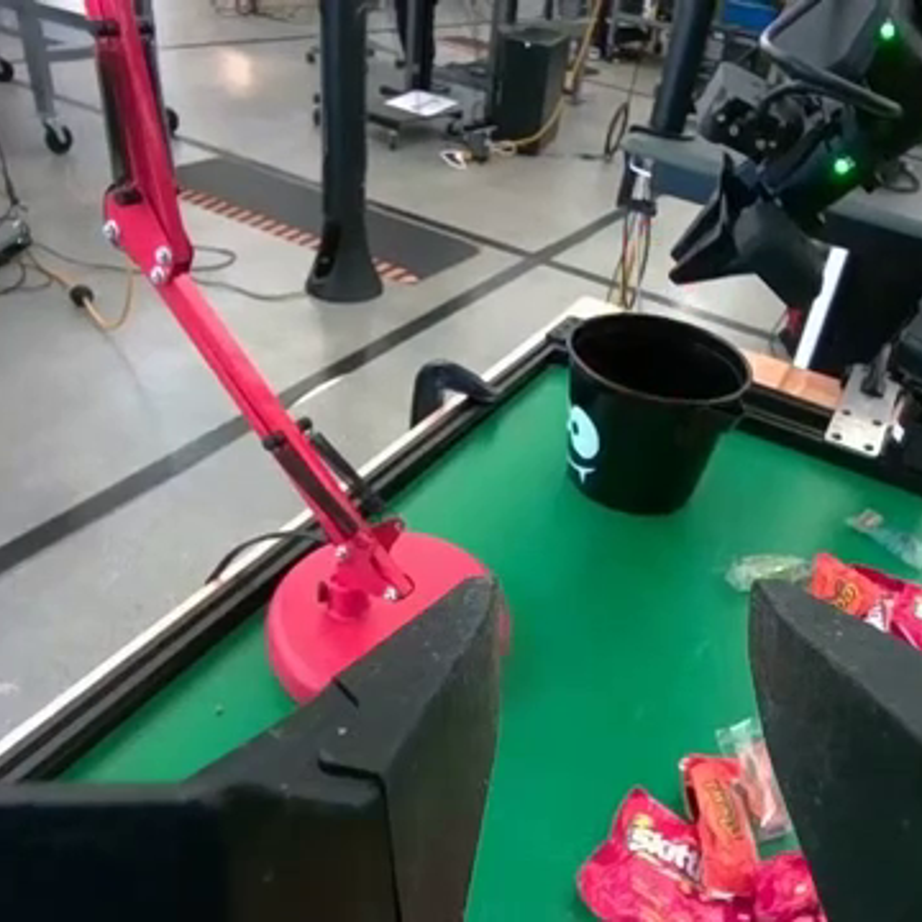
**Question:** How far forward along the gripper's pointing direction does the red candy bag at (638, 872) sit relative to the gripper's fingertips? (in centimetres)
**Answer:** 22.2 cm.

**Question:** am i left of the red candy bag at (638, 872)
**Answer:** Yep.

